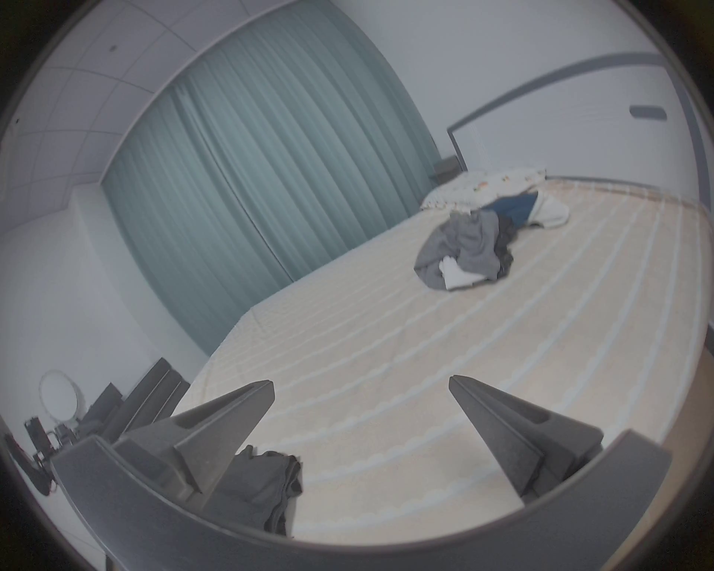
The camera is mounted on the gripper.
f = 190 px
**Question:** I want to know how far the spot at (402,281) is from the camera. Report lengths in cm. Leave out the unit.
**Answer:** 59.2

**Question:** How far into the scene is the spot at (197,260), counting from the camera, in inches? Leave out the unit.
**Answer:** 61.1

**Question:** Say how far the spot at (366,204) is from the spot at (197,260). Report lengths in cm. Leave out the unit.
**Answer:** 170.0

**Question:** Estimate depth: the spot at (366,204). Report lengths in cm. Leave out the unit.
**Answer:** 154.1

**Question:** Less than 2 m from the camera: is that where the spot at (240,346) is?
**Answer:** yes

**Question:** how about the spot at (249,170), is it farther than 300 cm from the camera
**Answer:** no

